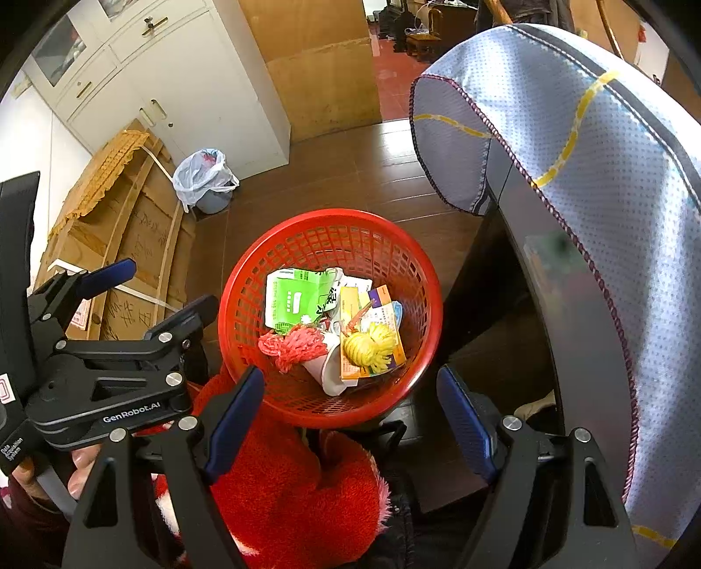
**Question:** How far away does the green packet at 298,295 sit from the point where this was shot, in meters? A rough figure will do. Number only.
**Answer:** 0.29

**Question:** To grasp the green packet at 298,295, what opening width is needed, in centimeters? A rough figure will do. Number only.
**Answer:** 8

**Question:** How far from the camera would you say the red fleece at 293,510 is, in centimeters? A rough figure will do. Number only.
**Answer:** 16

